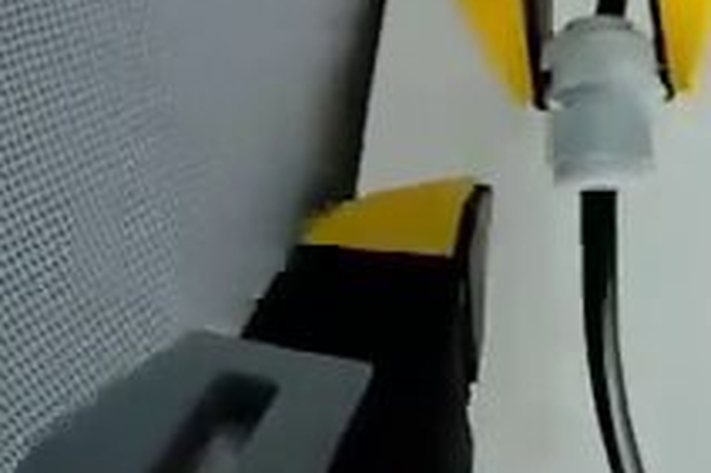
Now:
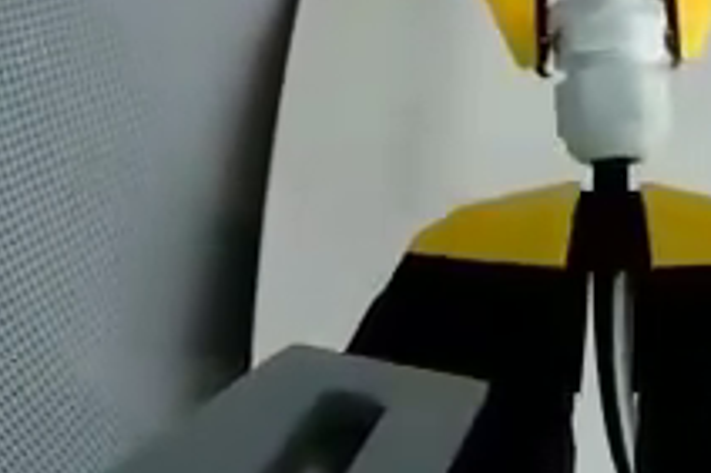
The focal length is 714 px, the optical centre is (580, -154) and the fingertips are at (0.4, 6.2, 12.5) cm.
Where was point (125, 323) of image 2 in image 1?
[222, 284]
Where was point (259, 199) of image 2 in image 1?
[354, 167]
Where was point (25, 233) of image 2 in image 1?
[122, 199]
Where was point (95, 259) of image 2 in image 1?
[195, 224]
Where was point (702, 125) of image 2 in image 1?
out of view
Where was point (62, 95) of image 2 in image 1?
[157, 68]
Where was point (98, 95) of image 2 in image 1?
[195, 67]
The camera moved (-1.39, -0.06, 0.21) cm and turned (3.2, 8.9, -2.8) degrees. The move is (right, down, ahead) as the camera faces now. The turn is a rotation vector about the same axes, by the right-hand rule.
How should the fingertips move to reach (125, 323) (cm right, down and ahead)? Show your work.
Match in image 1: (222, 284)
Lens distortion: too large to triangulate
Depth by eye ≈ 17.4 cm
Right of the camera ≈ -16.4 cm
Down from the camera ≈ 17.2 cm
Offset = (right, down, depth) - fingertips = (-16.4, 17.2, 17.4) - (0.4, 6.2, 12.5) = (-16.8, 11.0, 4.9) cm
Would the fingertips close on that exact spot? no
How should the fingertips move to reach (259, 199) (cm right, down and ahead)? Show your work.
Match in image 1: (354, 167)
Lens distortion: too large to triangulate
Depth by eye ≈ 26.8 cm
Right of the camera ≈ -14.3 cm
Down from the camera ≈ 15.8 cm
Offset = (right, down, depth) - fingertips = (-14.3, 15.8, 26.8) - (0.4, 6.2, 12.5) = (-14.7, 9.6, 14.3) cm
Would the fingertips close on that exact spot? no
